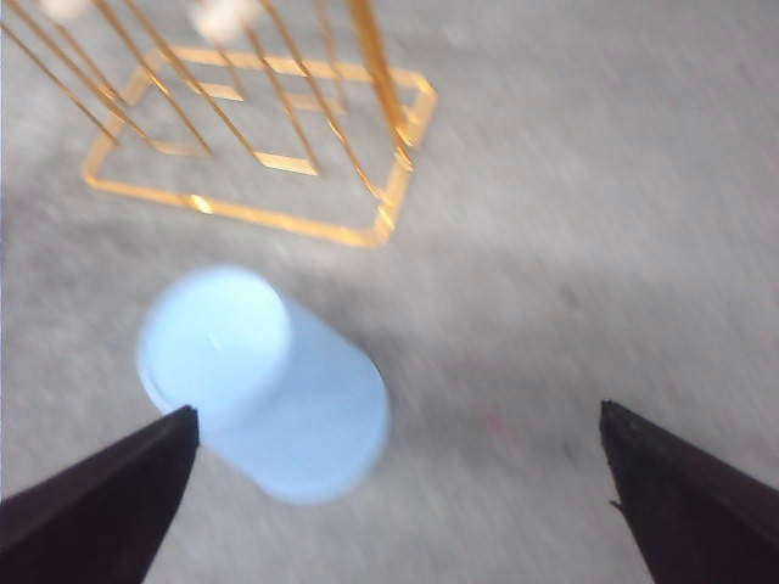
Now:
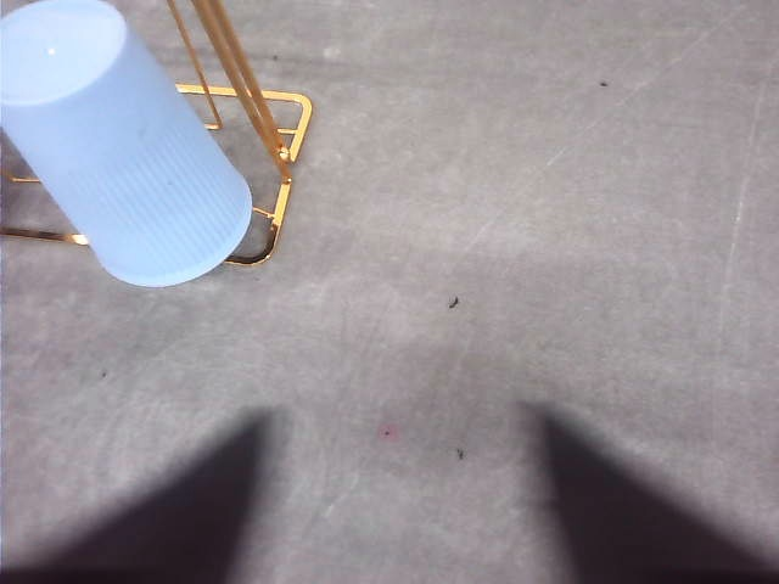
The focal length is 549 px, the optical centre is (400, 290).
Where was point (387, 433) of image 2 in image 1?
[494, 424]
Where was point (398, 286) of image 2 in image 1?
[514, 278]
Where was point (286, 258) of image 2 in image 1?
[403, 241]
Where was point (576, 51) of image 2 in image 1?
[722, 47]
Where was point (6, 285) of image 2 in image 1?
[143, 245]
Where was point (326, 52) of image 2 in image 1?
[454, 38]
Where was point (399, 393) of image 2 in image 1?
[509, 386]
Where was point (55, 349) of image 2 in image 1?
hidden
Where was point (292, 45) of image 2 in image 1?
[421, 30]
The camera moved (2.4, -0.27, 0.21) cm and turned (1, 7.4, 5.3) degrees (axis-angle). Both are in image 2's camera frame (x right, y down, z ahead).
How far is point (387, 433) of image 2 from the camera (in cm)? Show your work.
In image 1: (494, 424)
Lens distortion: small
Corrected for the turn = (494, 424) rotated by (-1, -7.4, -5.3) degrees = (435, 426)
Shift in x = 435 - 387 = 48 px
Pixels from centre = 435 - 400 = 35 px
Depth = (focal length * move right - pixels from centre * move ahead) / shift = (549 * 2.4 - 35 * 0.21) / 48 = (1317.6 - 7.35) / 48 = 1310.25 / 48 = 27.3 cm
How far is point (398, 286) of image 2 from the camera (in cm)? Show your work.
In image 1: (514, 278)
Lens distortion: small
Corrected for the turn = (514, 278) rotated by (-1, -7.4, -5.3) degrees = (441, 281)
Shift in x = 441 - 398 = 43 px
Pixels from centre = 441 - 400 = 41 px
Depth = (focal length * move right - pixels from centre * move ahead) / shift = (549 * 2.4 - 41 * 0.21) / 43 = (1317.6 - 8.61) / 43 = 1308.99 / 43 = 30.4 cm
